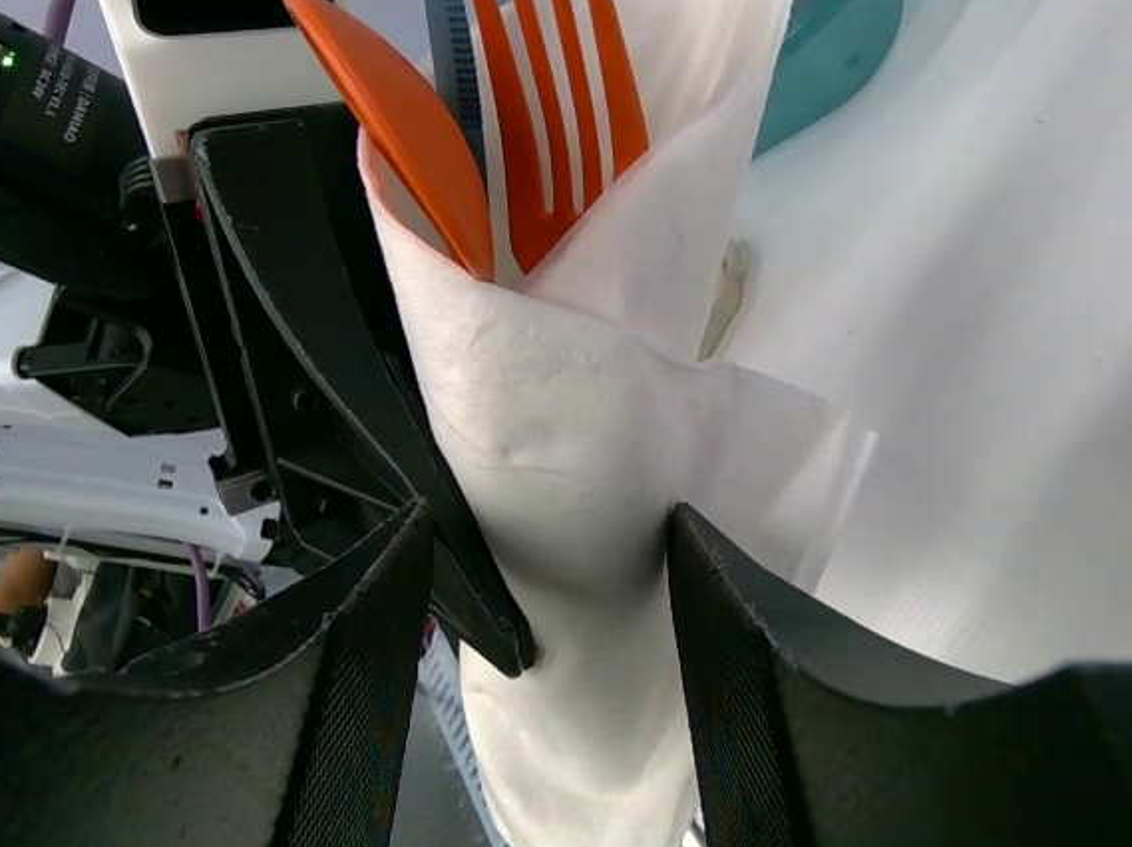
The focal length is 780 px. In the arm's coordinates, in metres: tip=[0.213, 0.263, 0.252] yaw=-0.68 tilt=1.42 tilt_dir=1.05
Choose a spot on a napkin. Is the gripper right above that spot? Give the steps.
Napkin: at (581, 420)
Spot straight below the gripper: (549, 518)
Error right in the image ≈ 0.030 m
Error up in the image ≈ 0.003 m
Image right, in the arm's axes = (cos(yaw), sin(yaw)) = (cos(-0.68), sin(-0.68)) = (0.778, -0.629)
Image up, in the arm's axes = (-sin(yaw), cos(yaw)) = (0.629, 0.778)
Move = error right × image right + error up × image up = 0.030 × (0.778, -0.629) + 0.003 × (0.629, 0.778) = (0.025, -0.017) m
New position = tip + move = (0.213, 0.263) + (0.025, -0.017) = (0.238, 0.246) m
Length of the move = √(0.025² + (-0.017)²) = 0.030 m
Lined up (within 0.02 m)? 0.030 ≥ 0.02, so no
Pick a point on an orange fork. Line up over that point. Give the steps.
Orange fork: at (536, 227)
Spot straight below the gripper: (549, 518)
Error right in the image ≈ 0.037 m
Error up in the image ≈ 0.026 m
Image right, in the arm's axes = (cos(yaw), sin(yaw)) = (cos(-0.68), sin(-0.68)) = (0.778, -0.629)
Image up, in the arm's axes = (-sin(yaw), cos(yaw)) = (0.629, 0.778)
Move = error right × image right + error up × image up = 0.037 × (0.778, -0.629) + 0.026 × (0.629, 0.778) = (0.045, -0.003) m
New position = tip + move = (0.213, 0.263) + (0.045, -0.003) = (0.258, 0.260) m
Length of the move = √(0.045² + (-0.003)²) = 0.045 m
Already lined up (within 0.02 m)? 0.045 ≥ 0.02, so no
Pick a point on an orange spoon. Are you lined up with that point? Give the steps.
Orange spoon: at (404, 116)
Spot straight below the gripper: (549, 518)
Error right in the image ≈ 0.041 m (as if seen from straight overhead; perspective puts the point's pixel left of the landing spot)
Error up in the image ≈ 0.027 m
Image right, in the arm's axes = (cos(yaw), sin(yaw)) = (cos(-0.68), sin(-0.68)) = (0.778, -0.629)
Image up, in the arm's axes = (-sin(yaw), cos(yaw)) = (0.629, 0.778)
Move = error right × image right + error up × image up = 0.041 × (0.778, -0.629) + 0.027 × (0.629, 0.778) = (0.049, -0.005) m
New position = tip + move = (0.213, 0.263) + (0.049, -0.005) = (0.262, 0.258) m
Length of the move = √(0.049² + (-0.005)²) = 0.049 m
Lined up (within 0.02 m)? 0.049 ≥ 0.02, so no
